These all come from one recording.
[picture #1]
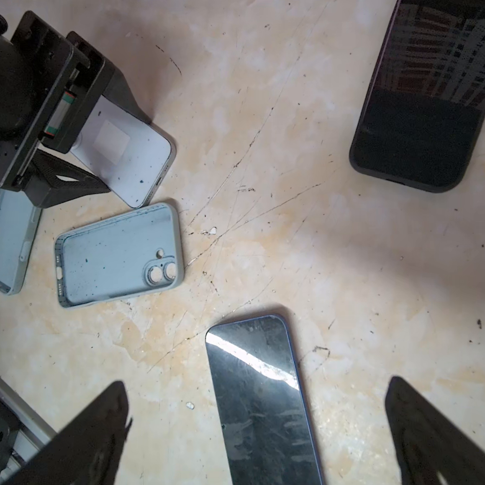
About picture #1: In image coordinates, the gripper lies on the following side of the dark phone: left.
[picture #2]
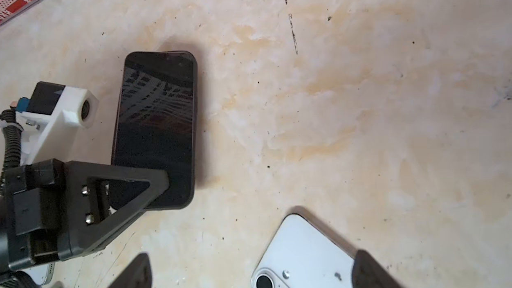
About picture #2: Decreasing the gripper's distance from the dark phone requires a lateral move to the left.
